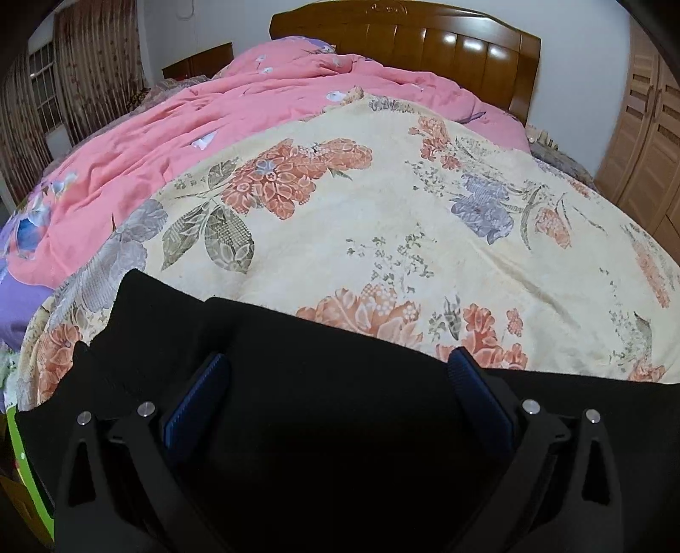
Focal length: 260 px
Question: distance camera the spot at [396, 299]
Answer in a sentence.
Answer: It's 136 mm away.

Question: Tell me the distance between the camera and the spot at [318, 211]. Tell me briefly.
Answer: Around 181 mm.

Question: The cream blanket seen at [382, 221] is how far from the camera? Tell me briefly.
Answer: Estimated at 177 mm.

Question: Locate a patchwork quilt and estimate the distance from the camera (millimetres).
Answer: This image doesn't seem to have a patchwork quilt in it.

